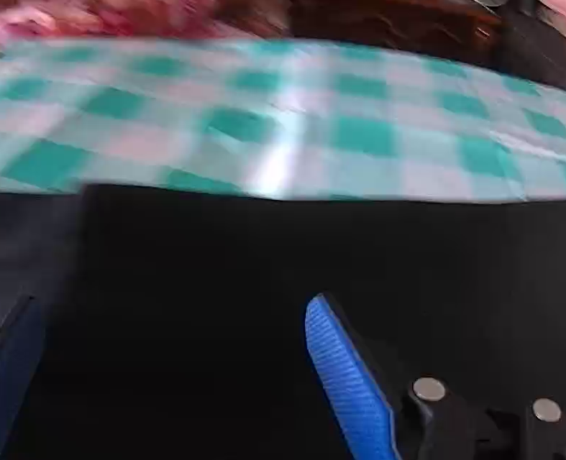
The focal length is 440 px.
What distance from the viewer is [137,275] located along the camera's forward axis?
18.5cm

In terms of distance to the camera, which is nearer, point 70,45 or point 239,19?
point 70,45

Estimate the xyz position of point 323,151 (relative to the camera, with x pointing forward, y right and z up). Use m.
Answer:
(0.342, 0.032, 0.060)

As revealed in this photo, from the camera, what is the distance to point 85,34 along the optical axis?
0.619m

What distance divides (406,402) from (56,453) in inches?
4.85

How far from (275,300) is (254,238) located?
0.037 metres

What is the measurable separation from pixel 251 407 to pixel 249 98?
1.046 ft

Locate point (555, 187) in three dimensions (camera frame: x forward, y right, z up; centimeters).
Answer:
(33.6, 24.4, 3.0)

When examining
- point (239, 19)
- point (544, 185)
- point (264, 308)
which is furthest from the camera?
point (239, 19)

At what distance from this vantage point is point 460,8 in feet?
3.266

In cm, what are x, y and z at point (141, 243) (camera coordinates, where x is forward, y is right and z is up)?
(19.8, -6.5, -0.7)

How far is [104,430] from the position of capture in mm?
141

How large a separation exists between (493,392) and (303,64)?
1.350ft

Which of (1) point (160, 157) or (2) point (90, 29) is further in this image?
(2) point (90, 29)

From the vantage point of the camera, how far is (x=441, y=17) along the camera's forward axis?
3.295 ft

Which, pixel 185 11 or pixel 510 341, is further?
pixel 185 11

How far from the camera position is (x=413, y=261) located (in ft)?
0.779

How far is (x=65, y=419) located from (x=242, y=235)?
0.122 metres

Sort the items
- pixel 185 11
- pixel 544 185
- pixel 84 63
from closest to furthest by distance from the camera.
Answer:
1. pixel 544 185
2. pixel 84 63
3. pixel 185 11

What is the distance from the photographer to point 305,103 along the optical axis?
410 millimetres

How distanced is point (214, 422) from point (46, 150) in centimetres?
25.1

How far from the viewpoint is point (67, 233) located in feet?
0.621

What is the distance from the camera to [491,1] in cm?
108.7
